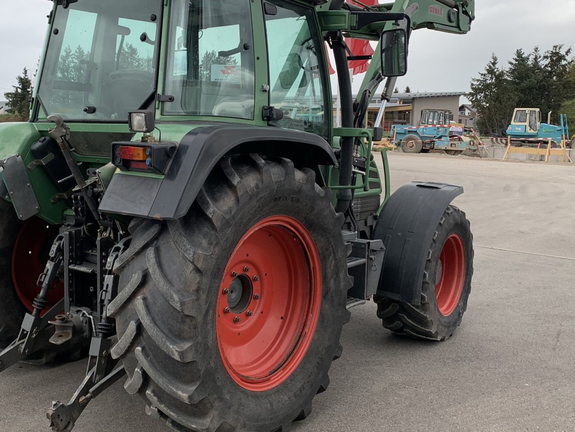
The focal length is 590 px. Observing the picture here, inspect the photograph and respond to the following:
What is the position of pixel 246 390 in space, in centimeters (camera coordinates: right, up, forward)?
(-20, -84, 293)

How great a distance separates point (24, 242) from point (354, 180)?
2.35m

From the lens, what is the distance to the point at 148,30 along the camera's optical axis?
10.1ft

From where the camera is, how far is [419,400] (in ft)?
12.0

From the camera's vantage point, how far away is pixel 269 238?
328cm

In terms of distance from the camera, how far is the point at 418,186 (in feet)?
15.9

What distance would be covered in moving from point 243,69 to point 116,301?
4.79 ft

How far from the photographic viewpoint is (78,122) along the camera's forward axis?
332cm

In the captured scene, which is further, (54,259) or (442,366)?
(442,366)

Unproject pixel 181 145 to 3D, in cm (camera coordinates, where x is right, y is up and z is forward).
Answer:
(-47, 31, 259)

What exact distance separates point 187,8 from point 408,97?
55991mm

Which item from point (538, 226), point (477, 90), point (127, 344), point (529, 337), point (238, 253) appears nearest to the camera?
point (127, 344)

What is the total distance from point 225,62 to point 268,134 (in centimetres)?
57

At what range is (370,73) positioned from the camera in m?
4.48

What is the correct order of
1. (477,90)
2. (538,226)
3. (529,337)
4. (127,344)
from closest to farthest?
(127,344) < (529,337) < (538,226) < (477,90)

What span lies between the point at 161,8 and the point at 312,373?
83.4 inches

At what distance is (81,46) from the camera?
3.46 meters

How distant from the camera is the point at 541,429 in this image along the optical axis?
336cm

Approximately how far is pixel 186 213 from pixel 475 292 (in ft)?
14.6

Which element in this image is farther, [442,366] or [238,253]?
[442,366]

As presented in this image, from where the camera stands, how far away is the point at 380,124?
4.96 meters

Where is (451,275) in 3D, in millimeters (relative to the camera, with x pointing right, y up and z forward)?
(1349, -483, 5048)

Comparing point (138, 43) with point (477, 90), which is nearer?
point (138, 43)
